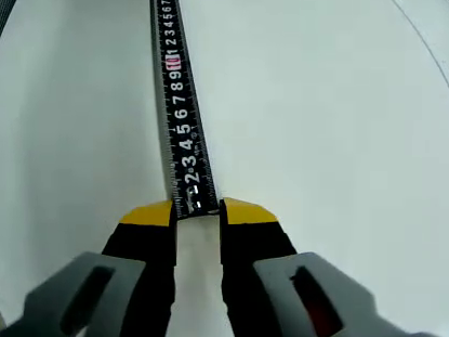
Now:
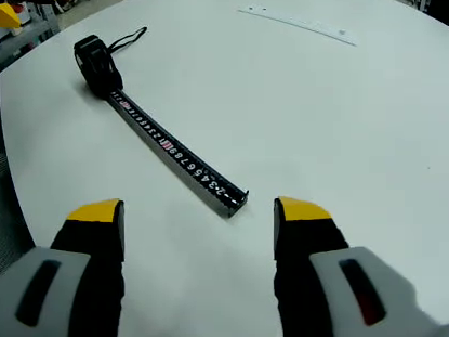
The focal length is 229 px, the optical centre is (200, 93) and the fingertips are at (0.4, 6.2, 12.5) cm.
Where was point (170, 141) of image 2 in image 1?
[181, 59]
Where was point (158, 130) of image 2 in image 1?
[178, 35]
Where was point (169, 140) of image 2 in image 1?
[181, 56]
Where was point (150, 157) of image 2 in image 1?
[146, 70]
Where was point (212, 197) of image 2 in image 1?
[173, 180]
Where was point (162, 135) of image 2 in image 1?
[177, 46]
